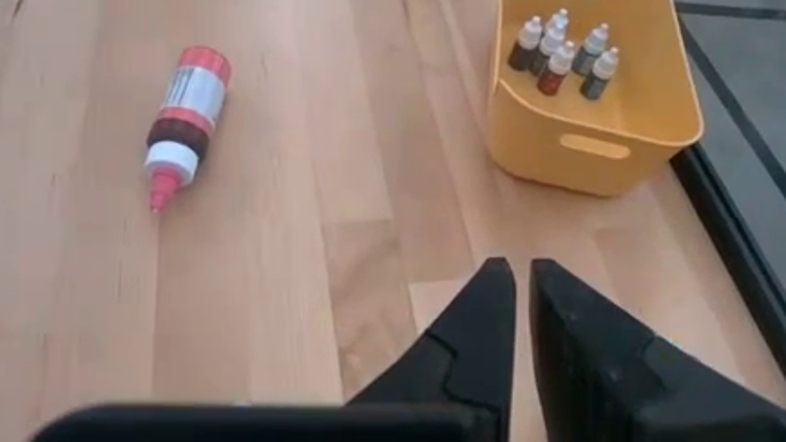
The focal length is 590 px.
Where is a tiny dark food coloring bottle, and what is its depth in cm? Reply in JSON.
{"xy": [524, 49], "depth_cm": 49.1}
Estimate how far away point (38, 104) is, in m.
0.373
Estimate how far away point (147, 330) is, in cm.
30.7
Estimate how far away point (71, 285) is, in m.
0.311
